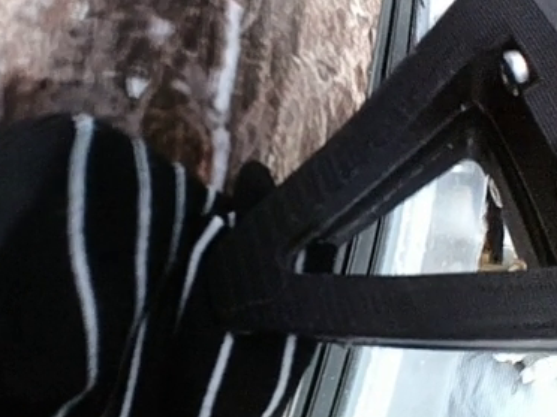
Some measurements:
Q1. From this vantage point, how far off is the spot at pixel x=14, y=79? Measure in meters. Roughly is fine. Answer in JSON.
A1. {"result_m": 0.06}

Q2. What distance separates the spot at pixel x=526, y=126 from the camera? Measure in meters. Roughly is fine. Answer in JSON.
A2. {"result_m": 0.08}

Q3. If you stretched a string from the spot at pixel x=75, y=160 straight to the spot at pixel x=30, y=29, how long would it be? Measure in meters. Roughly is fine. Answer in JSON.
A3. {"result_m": 0.02}

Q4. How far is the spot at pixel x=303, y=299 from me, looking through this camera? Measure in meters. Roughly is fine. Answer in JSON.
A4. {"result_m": 0.08}

